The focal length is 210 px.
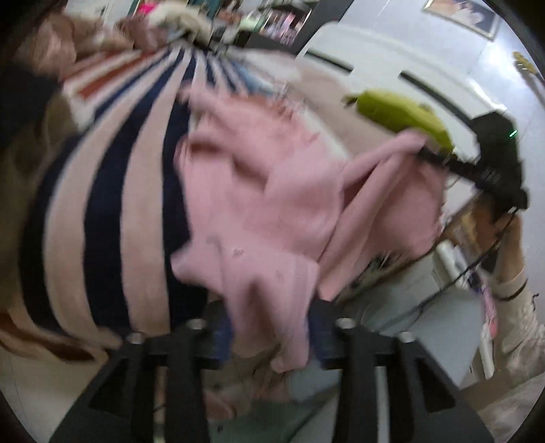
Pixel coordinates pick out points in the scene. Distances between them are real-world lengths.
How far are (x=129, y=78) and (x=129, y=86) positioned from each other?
8.4 centimetres

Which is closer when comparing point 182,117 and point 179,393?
point 179,393

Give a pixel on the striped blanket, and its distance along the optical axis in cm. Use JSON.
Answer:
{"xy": [112, 177], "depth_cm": 14.2}

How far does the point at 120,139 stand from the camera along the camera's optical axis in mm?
175

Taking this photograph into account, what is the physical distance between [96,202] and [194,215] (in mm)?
86

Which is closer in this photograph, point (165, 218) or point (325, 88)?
point (165, 218)

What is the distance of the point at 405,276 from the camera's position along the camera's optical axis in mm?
522

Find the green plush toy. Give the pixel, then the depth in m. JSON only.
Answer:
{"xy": [402, 112], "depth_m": 0.483}

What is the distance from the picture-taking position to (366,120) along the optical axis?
1.832 feet

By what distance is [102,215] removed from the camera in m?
0.119

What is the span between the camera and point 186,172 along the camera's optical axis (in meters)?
0.181

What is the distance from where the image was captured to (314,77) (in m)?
0.836

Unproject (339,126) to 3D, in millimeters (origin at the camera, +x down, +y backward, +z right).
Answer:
(-303, -531, 196)

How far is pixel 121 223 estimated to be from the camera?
126mm

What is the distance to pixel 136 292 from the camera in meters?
0.119

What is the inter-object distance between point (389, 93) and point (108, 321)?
2.776 ft

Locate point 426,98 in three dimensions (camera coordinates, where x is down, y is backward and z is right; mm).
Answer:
(-586, -594, 687)

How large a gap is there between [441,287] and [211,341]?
65.2cm

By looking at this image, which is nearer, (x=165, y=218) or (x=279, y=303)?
(x=279, y=303)
